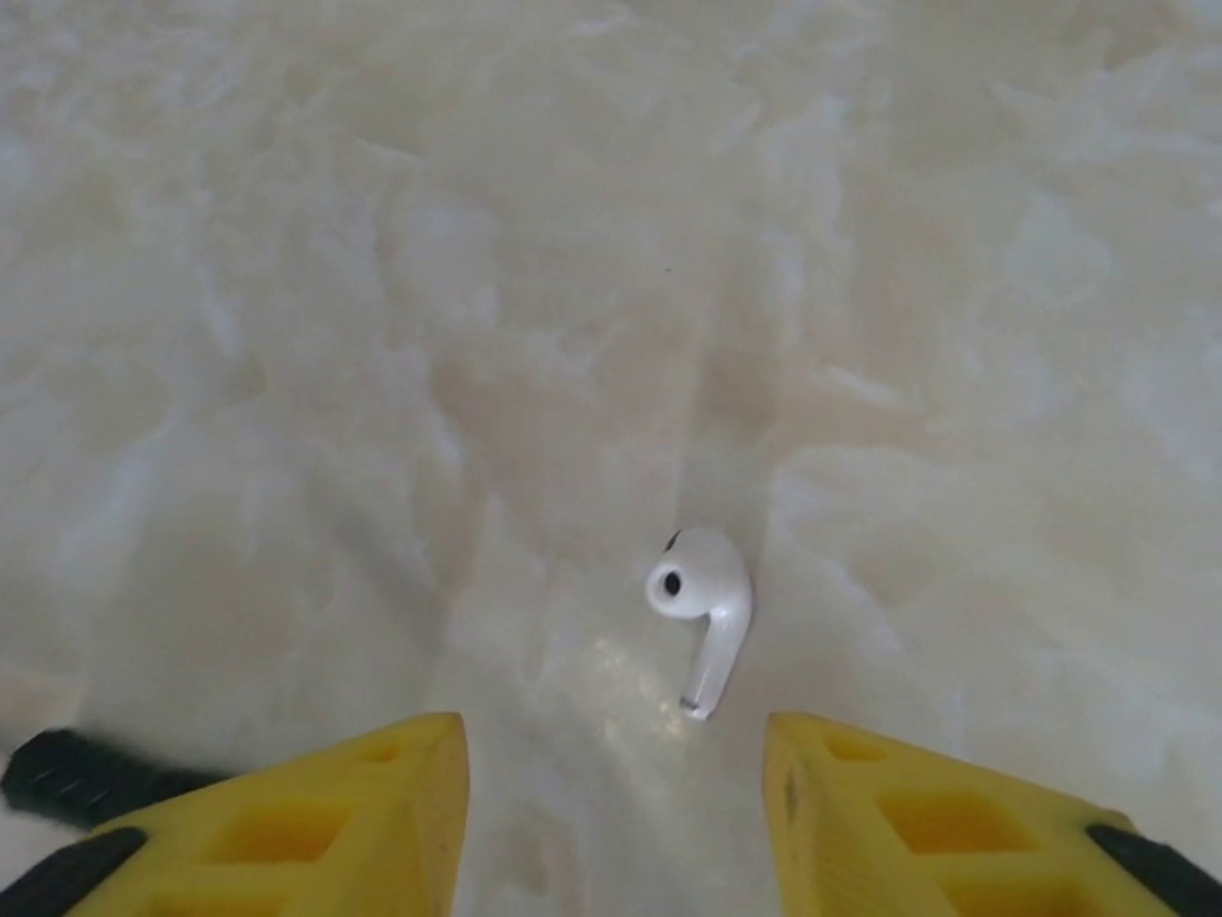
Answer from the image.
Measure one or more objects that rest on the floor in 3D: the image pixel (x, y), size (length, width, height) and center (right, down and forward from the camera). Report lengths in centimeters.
white wireless earbud: [699, 572]; [3.1, 1.7, 1.8]; [1.5, 2.7, 13.0] cm

